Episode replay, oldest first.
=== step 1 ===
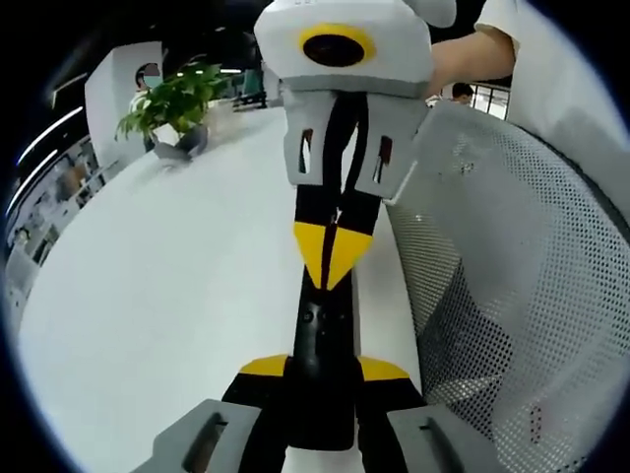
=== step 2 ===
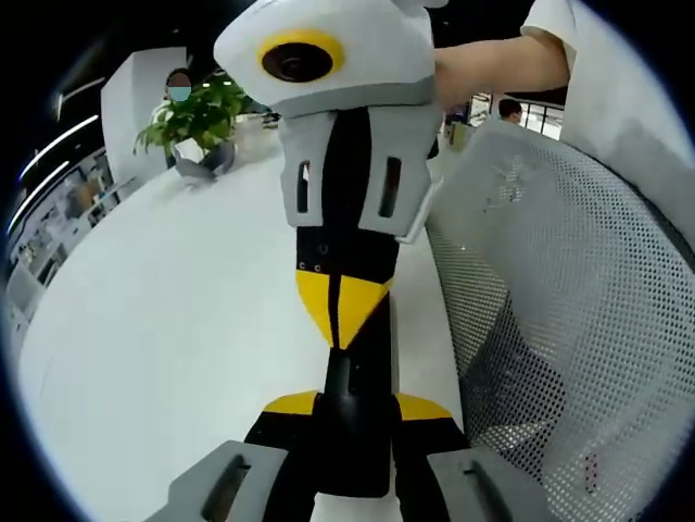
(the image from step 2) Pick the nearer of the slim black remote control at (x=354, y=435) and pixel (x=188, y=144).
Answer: The slim black remote control at (x=354, y=435) is the nearer one.
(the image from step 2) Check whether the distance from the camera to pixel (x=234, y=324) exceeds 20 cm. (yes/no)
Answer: no
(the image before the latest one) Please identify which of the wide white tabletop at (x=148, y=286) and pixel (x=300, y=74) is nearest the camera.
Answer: Pixel (x=300, y=74) is in front.
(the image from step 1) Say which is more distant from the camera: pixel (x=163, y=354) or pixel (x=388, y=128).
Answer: Pixel (x=163, y=354) is the farther one.
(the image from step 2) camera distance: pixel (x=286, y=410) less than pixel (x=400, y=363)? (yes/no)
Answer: yes
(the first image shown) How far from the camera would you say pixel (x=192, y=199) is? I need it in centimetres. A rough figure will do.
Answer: Approximately 28 cm.
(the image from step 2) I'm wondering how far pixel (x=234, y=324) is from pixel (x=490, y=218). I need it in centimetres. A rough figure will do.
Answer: Around 25 cm, point to point.
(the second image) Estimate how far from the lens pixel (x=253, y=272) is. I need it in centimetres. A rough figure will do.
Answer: Pixel (x=253, y=272) sits about 21 cm away.
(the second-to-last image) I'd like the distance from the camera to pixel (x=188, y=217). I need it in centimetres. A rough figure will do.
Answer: 25 cm from the camera.
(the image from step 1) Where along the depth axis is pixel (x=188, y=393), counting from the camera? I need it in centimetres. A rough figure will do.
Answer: About 10 cm from the camera.
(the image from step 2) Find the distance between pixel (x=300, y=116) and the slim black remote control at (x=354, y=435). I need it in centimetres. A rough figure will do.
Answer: I get 16 cm.
